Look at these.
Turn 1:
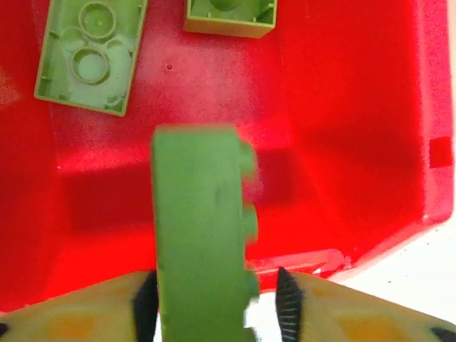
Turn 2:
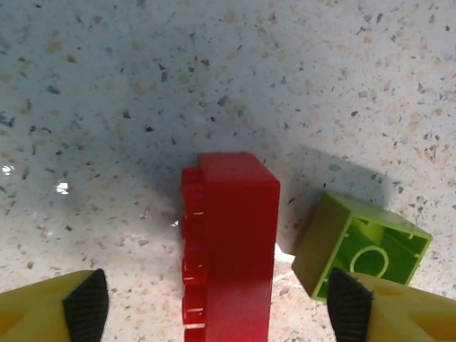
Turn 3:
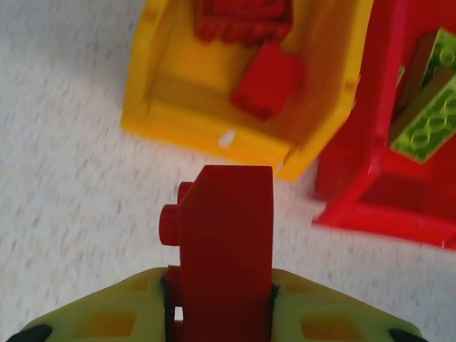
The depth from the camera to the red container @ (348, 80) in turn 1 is 106 mm.
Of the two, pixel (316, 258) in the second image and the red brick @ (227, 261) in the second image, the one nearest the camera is the red brick @ (227, 261) in the second image.
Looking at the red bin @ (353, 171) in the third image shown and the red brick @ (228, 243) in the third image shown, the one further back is the red bin.
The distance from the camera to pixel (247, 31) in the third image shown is 237 mm.
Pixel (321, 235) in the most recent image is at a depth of 273 mm.
